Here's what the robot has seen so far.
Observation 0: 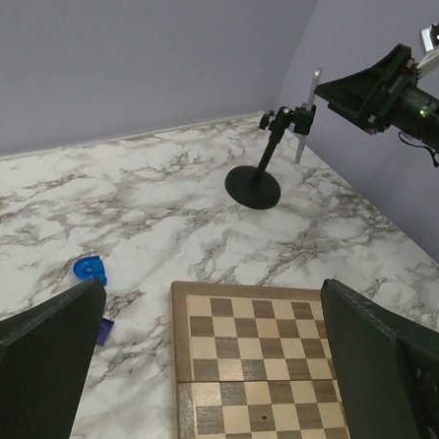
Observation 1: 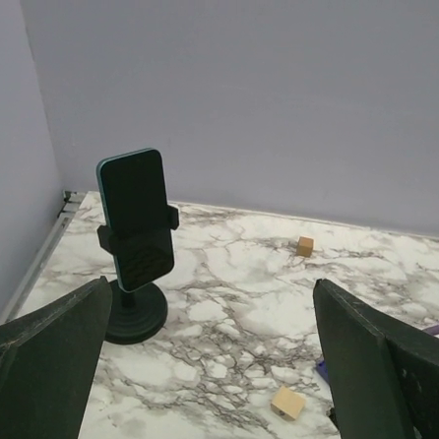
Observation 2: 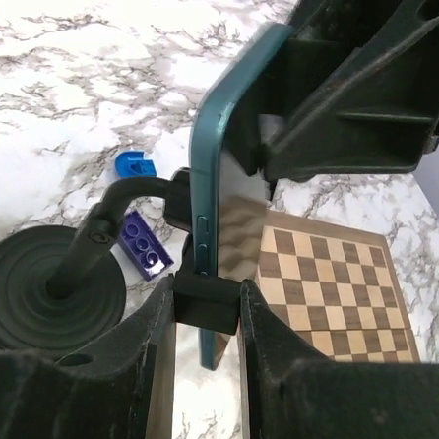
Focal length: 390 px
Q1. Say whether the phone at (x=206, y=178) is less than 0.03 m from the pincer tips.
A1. no

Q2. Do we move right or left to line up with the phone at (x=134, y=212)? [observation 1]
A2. Going by the photo, left.

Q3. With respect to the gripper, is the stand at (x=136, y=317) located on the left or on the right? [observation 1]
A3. Going by the photo, left.

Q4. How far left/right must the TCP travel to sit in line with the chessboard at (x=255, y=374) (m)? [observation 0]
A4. Probably 0.040 m to the right.

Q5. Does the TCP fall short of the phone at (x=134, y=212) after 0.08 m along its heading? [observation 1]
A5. yes

